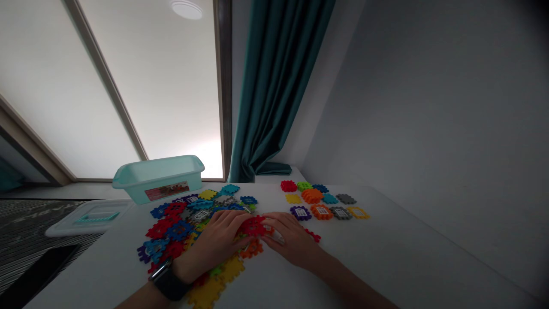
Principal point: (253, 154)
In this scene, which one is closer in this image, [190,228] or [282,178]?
[190,228]

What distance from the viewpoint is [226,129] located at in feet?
3.45

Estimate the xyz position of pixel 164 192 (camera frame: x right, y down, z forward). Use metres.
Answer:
(-0.292, 0.167, 0.439)

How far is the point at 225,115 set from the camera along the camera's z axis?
980 millimetres

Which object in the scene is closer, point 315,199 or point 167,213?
point 167,213

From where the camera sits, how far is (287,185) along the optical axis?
53.2 cm

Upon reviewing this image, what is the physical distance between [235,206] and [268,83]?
0.81 meters

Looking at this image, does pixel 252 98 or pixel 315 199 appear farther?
pixel 252 98

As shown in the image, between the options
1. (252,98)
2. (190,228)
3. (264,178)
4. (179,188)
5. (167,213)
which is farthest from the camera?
(264,178)

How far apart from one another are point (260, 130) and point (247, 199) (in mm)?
621

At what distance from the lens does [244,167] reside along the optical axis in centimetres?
114.8

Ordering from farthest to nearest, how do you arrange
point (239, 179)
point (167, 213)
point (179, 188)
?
point (239, 179)
point (179, 188)
point (167, 213)

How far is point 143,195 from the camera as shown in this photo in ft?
1.35

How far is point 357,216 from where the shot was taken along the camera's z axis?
431 millimetres

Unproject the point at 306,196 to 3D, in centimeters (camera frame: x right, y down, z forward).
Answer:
(18.7, 20.2, 47.7)

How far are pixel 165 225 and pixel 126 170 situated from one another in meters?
0.25

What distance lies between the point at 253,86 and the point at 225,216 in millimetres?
810

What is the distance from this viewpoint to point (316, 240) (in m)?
0.35

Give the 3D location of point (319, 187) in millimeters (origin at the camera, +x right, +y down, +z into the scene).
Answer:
(274, 184, 559)

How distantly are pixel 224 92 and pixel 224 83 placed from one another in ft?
0.22

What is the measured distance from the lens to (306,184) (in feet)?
1.81

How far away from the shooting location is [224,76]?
0.83 m

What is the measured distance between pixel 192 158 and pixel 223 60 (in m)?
0.79
